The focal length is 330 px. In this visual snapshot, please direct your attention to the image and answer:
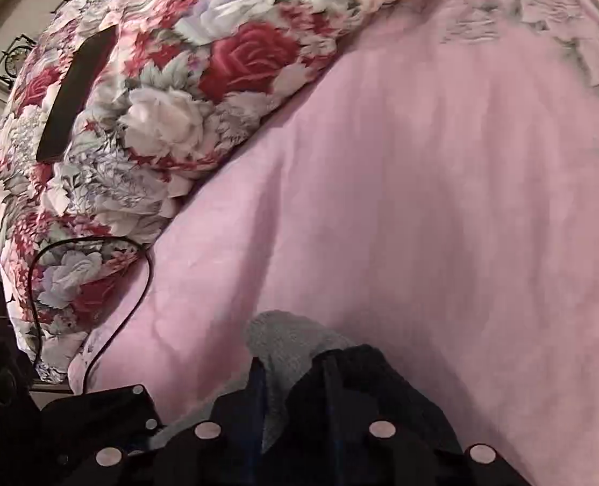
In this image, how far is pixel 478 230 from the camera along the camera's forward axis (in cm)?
16.5

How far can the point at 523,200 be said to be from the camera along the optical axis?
0.512 ft

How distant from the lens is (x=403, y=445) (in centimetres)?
6.2

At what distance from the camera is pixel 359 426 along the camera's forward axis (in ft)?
0.236

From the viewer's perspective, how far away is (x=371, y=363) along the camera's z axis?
4.81 inches

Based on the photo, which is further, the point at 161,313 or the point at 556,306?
the point at 161,313

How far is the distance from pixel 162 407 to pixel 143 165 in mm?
185

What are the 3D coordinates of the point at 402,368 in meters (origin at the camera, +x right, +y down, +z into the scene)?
(0.055, 0.065, 0.160)

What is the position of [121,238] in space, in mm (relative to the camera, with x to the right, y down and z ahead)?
(-148, -8, 249)

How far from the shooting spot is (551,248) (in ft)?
0.463

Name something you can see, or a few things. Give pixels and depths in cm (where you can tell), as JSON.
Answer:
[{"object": "black cable", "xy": [151, 270]}, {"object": "rose-patterned quilt", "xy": [171, 84], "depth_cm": 20.7}]

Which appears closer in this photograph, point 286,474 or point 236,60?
point 286,474

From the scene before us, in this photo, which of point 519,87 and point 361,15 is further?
point 361,15

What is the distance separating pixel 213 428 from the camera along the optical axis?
0.070m

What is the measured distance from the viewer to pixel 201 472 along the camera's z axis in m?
0.057

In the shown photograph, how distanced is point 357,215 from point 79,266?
0.767ft

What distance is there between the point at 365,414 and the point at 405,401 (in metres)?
0.047

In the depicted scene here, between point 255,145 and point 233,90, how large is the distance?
4.8 cm
